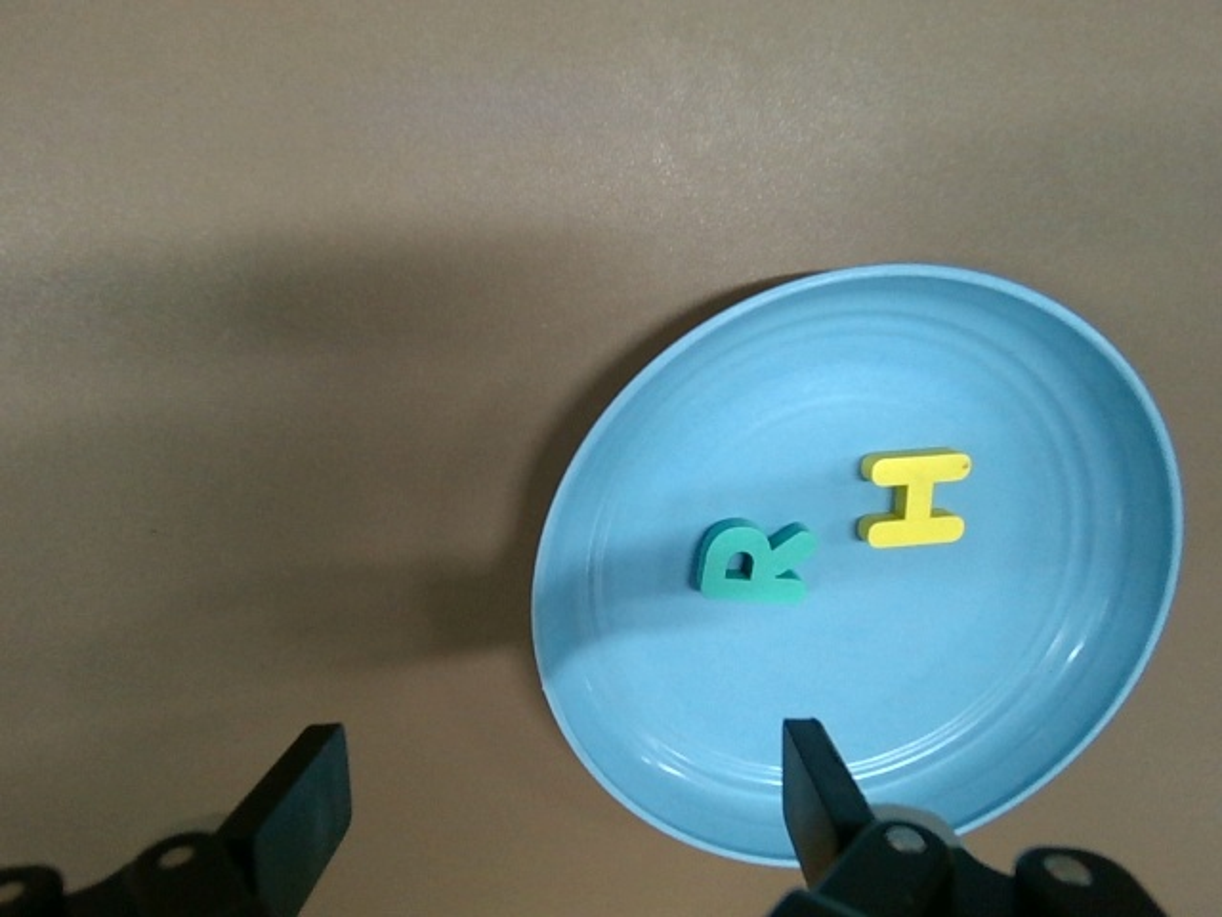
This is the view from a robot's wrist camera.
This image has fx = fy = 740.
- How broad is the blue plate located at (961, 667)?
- 19.3 centimetres
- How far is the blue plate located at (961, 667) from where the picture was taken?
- Depth: 25.3 centimetres.
